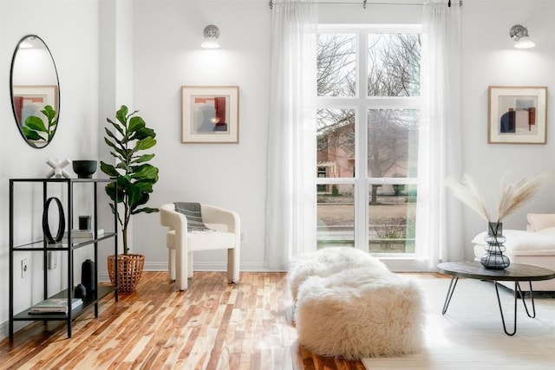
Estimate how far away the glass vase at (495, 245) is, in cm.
338.3
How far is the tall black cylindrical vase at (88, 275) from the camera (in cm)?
364.5
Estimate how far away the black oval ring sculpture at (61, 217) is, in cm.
331.1
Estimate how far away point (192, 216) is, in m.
4.867
